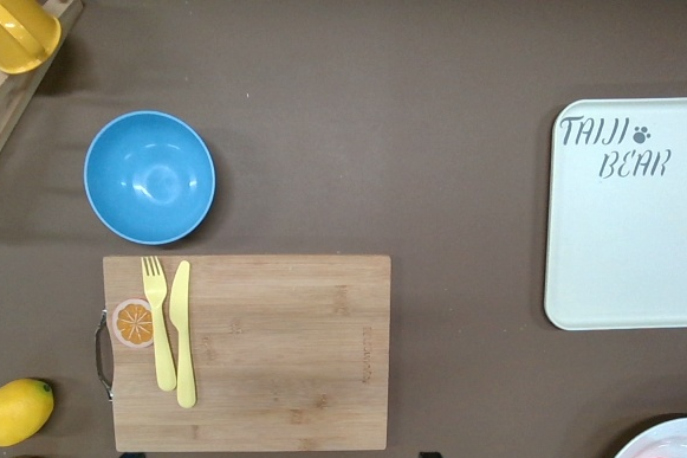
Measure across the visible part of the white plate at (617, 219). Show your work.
Real size: about 26.4 cm
Edges: (616, 100), (616, 327)
Apparent size = 327 - 100 = 227 px
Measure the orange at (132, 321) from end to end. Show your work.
Real size: about 5.7 cm
Edges: (132, 298), (132, 347)
Apparent size = 347 - 298 = 49 px
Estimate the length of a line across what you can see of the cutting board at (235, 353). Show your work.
Real size: about 32.4 cm
Edges: (112, 353), (388, 353)
Apparent size = 388 - 112 = 276 px
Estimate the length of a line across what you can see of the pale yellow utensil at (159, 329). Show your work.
Real size: about 15.4 cm
Edges: (152, 257), (165, 389)
Apparent size = sqrt((165 - 152)^2 + (389 - 257)^2) = 133 px
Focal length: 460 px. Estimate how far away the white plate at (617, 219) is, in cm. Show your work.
Distance from the camera = focal length * real size / apparent size = 460 * 26.4 / 227 = 53.5 cm
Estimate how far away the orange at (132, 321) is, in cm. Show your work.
Distance from the camera = focal length * real size / apparent size = 460 * 5.7 / 49 = 53.5 cm
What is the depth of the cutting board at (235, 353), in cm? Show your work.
Distance from the camera = focal length * real size / apparent size = 460 * 32.4 / 276 = 54.0 cm
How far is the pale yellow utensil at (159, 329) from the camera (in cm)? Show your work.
Distance from the camera = focal length * real size / apparent size = 460 * 15.4 / 133 = 53.3 cm
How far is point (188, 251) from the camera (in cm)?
53.4
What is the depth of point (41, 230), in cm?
52.8
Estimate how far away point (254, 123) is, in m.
0.52
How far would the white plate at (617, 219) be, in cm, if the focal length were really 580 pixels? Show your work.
Distance from the camera = focal length * real size / apparent size = 580 * 26.4 / 227 = 67.5 cm
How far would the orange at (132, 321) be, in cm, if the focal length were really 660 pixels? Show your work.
Distance from the camera = focal length * real size / apparent size = 660 * 5.7 / 49 = 76.8 cm
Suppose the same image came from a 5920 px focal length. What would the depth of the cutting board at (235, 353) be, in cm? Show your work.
Distance from the camera = focal length * real size / apparent size = 5920 * 32.4 / 276 = 695.0 cm
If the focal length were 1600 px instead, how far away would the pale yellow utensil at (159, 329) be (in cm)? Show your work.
Distance from the camera = focal length * real size / apparent size = 1600 * 15.4 / 133 = 185.3 cm
